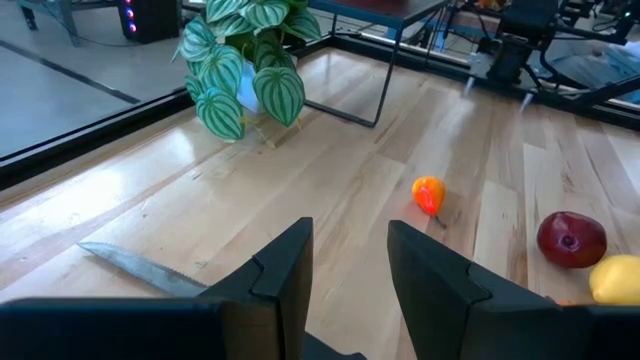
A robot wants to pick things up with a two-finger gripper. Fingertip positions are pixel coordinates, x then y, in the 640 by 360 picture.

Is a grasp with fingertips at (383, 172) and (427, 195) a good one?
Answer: No

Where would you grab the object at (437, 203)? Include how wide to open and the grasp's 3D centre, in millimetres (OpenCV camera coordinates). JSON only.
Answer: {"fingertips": [[399, 190], [450, 211]], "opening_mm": 52, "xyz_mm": [100, 18, 317]}

